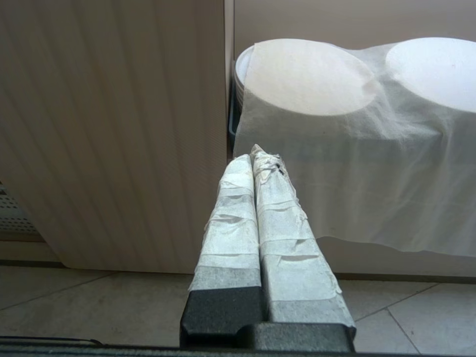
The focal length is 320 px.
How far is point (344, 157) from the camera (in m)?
0.473
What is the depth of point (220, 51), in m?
0.358
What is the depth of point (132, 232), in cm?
63.6
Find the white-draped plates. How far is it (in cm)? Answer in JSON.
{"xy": [309, 74], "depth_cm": 52.9}
